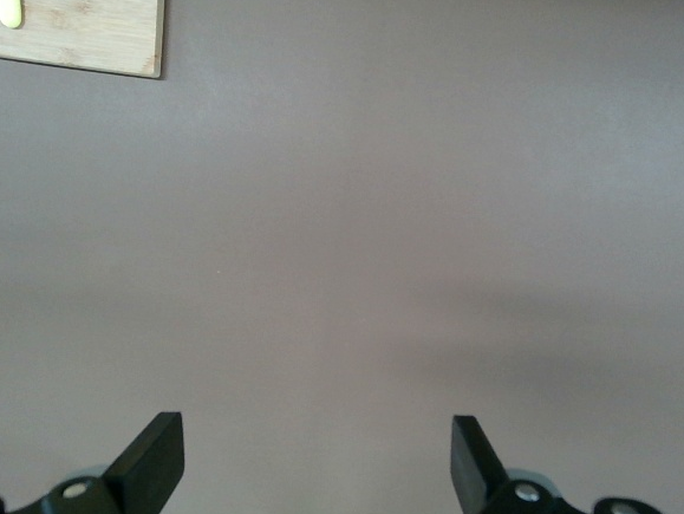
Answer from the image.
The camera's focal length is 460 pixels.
Straight-line distance, point (362, 15) to point (372, 295), in inches? Roughly is fine.
13 inches
What's the camera's distance to point (362, 15), in inches? Roughly is fine.
20 inches
depth of point (454, 323)
Use inches. Roughly is fine.
23 inches
